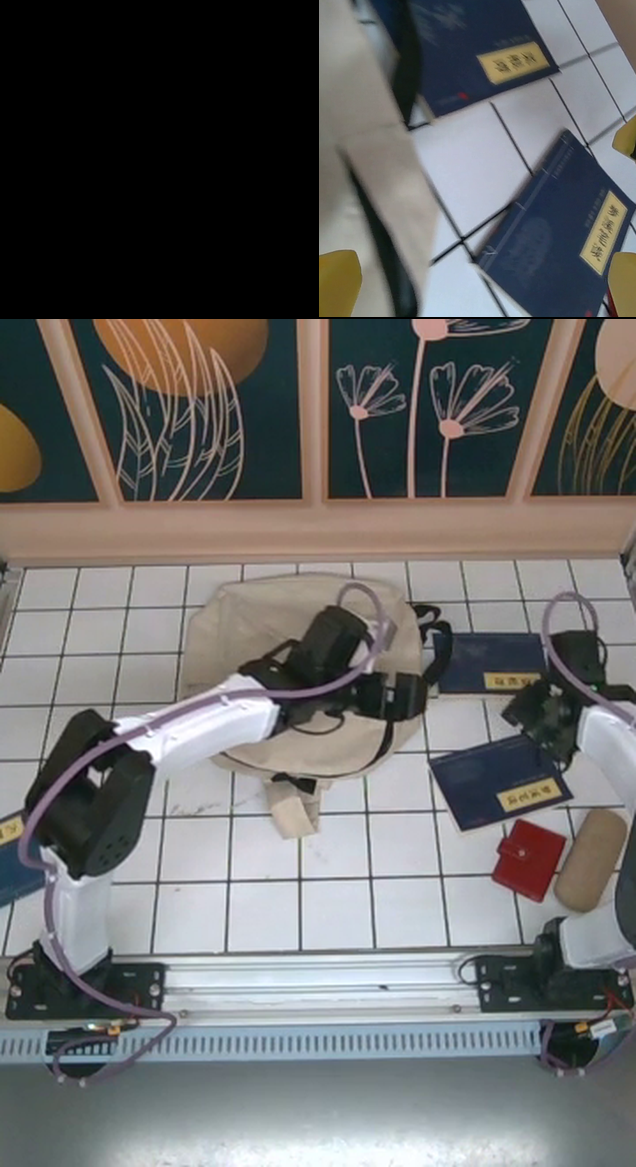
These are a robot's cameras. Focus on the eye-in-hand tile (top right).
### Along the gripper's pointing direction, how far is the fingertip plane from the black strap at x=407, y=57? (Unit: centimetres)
17.9 cm

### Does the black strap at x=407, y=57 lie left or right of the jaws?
left

